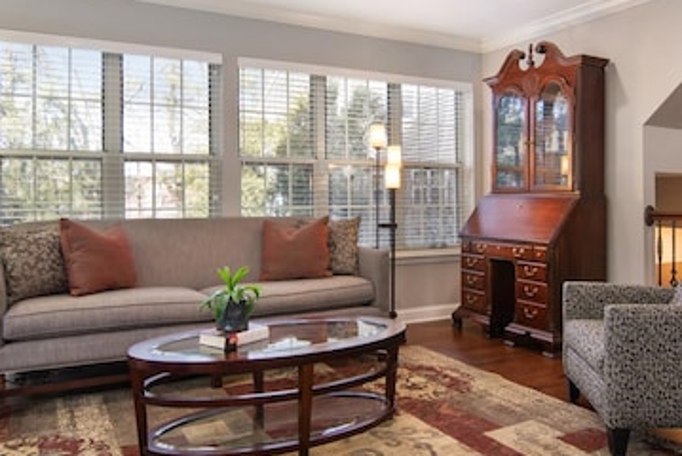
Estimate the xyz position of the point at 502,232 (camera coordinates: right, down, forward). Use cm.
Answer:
(126, 3, 455)

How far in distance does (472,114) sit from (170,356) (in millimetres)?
3931

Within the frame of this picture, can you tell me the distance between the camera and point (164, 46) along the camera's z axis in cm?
429

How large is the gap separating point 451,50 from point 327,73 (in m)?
1.32

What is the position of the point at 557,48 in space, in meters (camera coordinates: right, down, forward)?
(1.65, -1.37, 4.37)

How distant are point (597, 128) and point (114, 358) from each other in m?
3.61

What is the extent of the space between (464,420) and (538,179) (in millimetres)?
2286

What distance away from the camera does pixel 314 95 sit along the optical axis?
4878 millimetres

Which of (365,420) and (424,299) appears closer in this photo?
(365,420)

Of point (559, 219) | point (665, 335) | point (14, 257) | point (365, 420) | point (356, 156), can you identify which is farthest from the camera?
point (356, 156)

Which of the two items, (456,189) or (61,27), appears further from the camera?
(456,189)

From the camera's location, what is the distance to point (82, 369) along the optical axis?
379 centimetres

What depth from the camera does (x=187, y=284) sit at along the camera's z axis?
4.07m

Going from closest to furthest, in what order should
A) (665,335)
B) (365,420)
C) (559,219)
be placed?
(665,335) → (365,420) → (559,219)

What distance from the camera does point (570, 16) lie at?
457cm

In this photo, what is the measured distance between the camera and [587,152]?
4.25 metres

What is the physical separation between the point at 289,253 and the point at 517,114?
2.16 m

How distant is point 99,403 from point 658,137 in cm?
406

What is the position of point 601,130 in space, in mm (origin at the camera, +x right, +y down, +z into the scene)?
(1958, -738, 4327)

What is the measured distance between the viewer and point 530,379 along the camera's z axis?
3.55 metres

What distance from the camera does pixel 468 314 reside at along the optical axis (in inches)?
190

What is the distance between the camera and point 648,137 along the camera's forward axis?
4.14 metres
